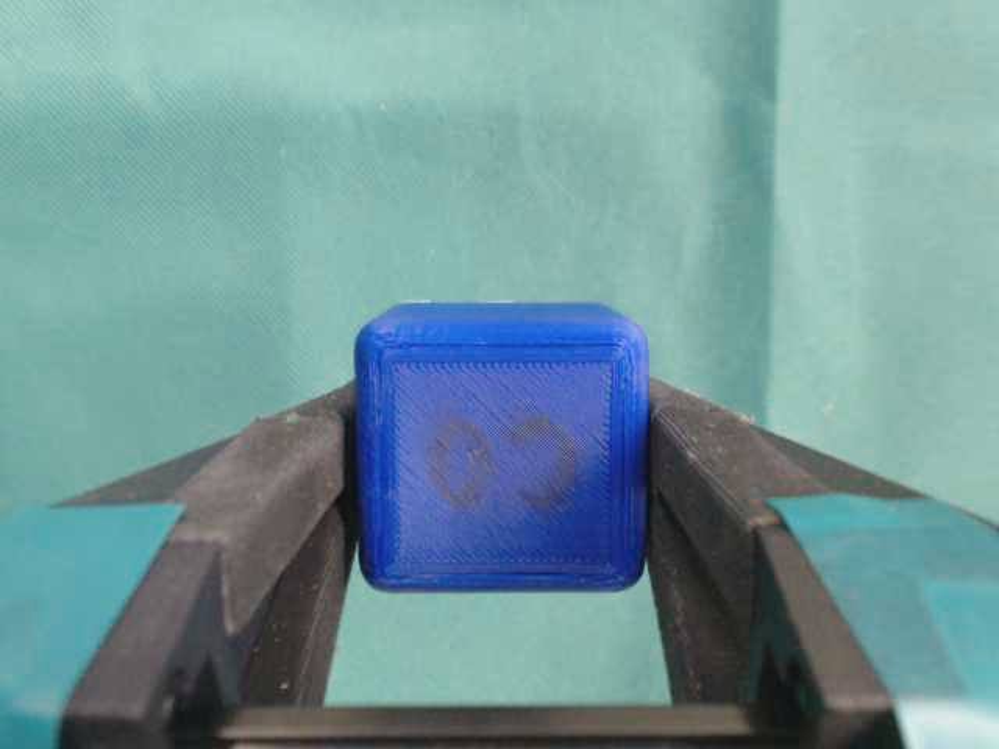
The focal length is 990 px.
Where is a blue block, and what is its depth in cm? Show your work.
Pixel: (500, 445)
Opposite edges: (356, 447), (647, 447)
Apparent span = 647 − 356 = 291 px
Real span ≈ 4.0 cm
Depth = focal length × real span / apparent span = 990 × 4.0 / 291 = 13.6 cm
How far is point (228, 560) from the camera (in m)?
0.094
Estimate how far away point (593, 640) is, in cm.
26.6
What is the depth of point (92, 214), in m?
0.255
